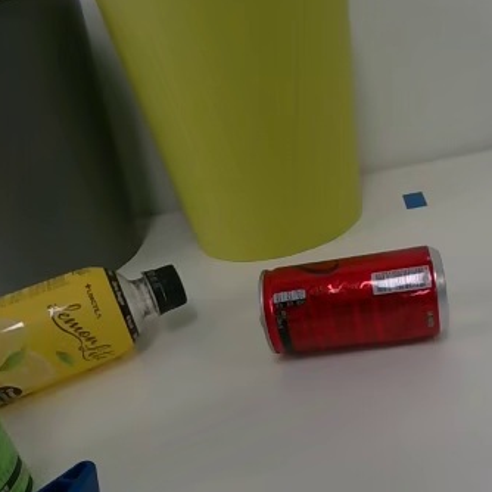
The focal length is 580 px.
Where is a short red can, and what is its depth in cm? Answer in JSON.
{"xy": [354, 298], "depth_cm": 32.4}
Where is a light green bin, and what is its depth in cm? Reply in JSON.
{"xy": [243, 90], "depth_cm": 41.0}
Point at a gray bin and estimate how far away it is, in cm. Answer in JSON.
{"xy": [28, 155], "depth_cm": 44.6}
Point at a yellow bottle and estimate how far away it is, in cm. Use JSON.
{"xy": [58, 335], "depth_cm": 35.4}
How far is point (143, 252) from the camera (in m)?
0.56
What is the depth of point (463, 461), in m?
0.26
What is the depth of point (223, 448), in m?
0.30
